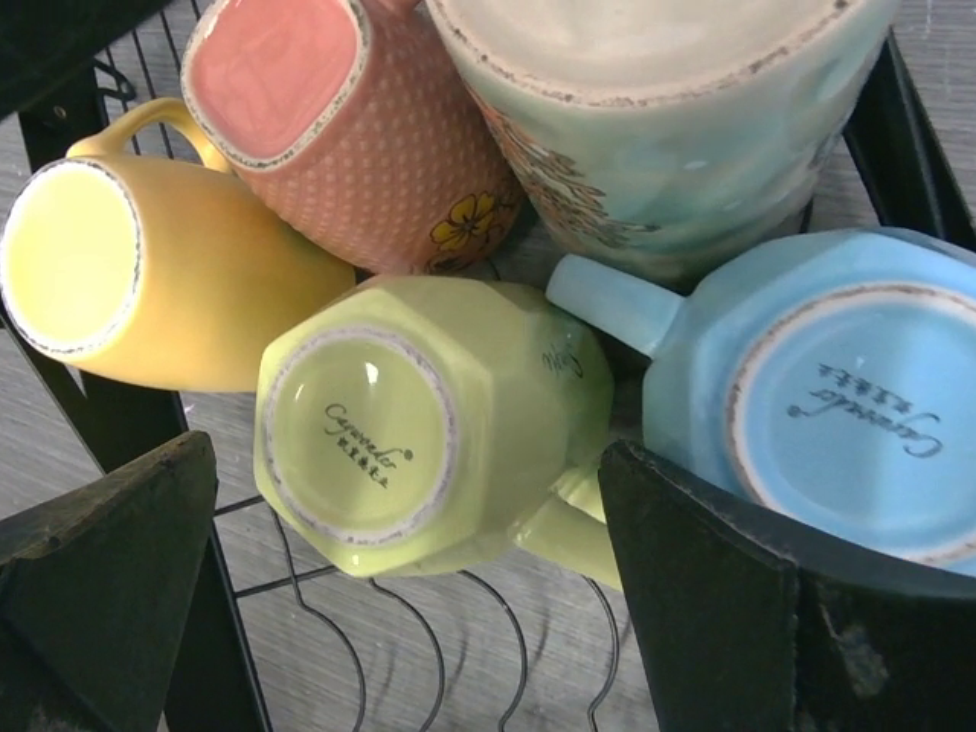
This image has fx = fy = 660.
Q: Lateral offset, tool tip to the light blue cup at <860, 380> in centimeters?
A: 7.6 right
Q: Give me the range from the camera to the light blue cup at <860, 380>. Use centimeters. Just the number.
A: 10.9
